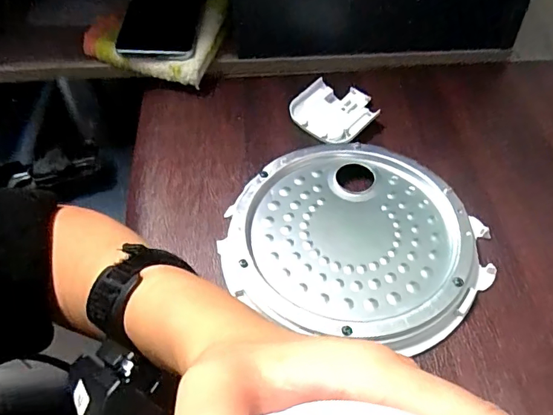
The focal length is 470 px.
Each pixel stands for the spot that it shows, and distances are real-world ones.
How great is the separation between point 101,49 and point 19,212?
0.889 feet

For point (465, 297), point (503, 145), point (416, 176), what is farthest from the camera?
point (503, 145)

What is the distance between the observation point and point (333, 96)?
486mm

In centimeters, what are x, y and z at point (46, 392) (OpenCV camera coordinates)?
(-20.2, 16.4, 43.6)

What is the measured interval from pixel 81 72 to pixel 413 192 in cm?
36.8

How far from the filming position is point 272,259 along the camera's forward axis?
0.354 meters

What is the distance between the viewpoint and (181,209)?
0.410 meters

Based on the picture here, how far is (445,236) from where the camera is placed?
363 mm

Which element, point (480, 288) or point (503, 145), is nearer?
point (480, 288)

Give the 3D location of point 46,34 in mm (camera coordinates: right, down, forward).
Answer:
(-255, -193, 559)

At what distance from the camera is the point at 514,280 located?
0.352 meters

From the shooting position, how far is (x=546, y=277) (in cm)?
35.7

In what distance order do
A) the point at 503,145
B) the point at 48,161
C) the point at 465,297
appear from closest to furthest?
1. the point at 465,297
2. the point at 503,145
3. the point at 48,161

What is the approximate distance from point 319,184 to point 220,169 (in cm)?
9.4

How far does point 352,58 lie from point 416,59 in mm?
75

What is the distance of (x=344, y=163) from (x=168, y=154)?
0.514 ft

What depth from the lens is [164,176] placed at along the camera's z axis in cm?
42.2

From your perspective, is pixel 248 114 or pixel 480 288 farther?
pixel 248 114

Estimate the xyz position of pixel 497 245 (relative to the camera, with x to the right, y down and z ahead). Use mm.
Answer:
(182, 31, 374)

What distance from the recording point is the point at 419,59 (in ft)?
1.745

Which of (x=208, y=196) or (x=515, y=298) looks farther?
(x=208, y=196)

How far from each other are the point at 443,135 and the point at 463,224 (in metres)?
0.134

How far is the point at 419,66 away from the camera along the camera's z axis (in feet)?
1.726
